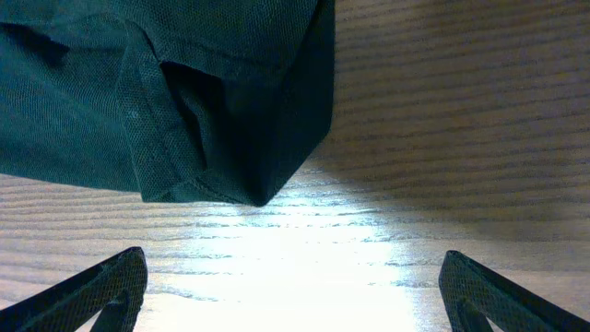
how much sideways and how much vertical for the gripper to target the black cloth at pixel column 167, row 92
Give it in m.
Left: 0.046 m / up: 0.050 m

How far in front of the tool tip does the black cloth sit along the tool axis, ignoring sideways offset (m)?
Roughly 0.039 m

